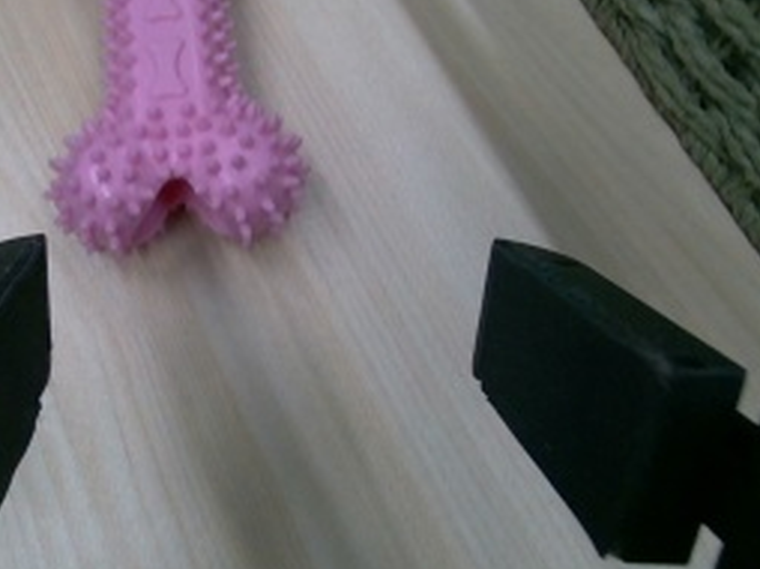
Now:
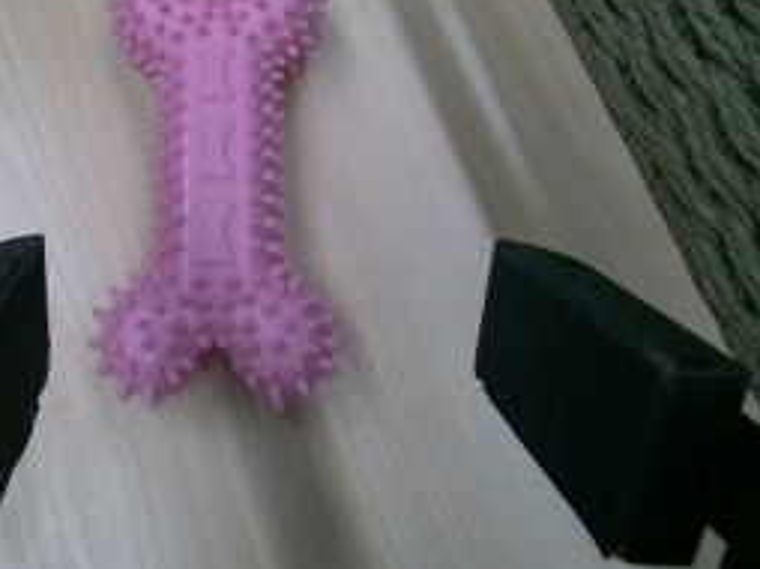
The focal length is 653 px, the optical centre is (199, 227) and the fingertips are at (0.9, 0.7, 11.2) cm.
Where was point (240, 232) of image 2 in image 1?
[192, 64]
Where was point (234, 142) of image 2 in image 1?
out of view
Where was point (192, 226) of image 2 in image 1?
[144, 64]
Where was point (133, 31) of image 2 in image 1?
out of view
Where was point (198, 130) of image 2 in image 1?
out of view
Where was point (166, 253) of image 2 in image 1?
[118, 95]
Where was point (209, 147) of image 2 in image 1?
out of view
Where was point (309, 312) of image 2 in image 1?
[267, 132]
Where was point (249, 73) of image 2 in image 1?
out of view
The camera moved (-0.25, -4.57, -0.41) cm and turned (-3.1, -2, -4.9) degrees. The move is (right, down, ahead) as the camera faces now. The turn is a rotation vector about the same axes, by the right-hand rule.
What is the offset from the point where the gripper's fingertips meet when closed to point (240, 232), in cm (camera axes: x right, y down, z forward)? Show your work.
Match in image 1: (192, 64)
Lens distortion: small
Without the rotation = (192, 64) rotated by (3.1, 2, 4.9) degrees = (231, 27)
Disparity in y = 27 - 232 = -205 px
Pixels from centre = 27 - 227 = -200 px
Depth = (focal length * move down - pixels from centre * move ahead) / disparity = (653 * (-4.57) - (-200) * (-0.41)) / (-205) = (-2984.21 - 82) / (-205) = -3066.21 / (-205) = 15.0 cm
Right of the camera = (x - centre x) * depth / focal length = (240 - 199) * 15.0 / 653 = 0.9 cm
Down from the camera = (y - centre y) * depth / focal length = (232 - 227) * 15.0 / 653 = 0.1 cm
From the fingertips = (right, down, depth) - fingertips = (0.9, 0.1, 15.0) - (0.9, 0.7, 11.2) = (0.0, -0.6, 3.8) cm
Between the fingers? no
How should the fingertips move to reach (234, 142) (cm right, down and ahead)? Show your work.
Match in image 1: out of view, so can't triangulate
Estimated depth ~ 15.6 cm
Right of the camera = (x - centre x) * depth / focal length = (234 - 199) * 15.6 / 653 = 0.8 cm
Down from the camera = (y - centre y) * depth / focal length = (142 - 227) * 15.6 / 653 = -2.0 cm
From the fingertips = (right, down, depth) - fingertips = (0.8, -2.0, 15.6) - (0.9, 0.7, 11.2) = (-0.1, -2.7, 4.4) cm
Between the fingers? no
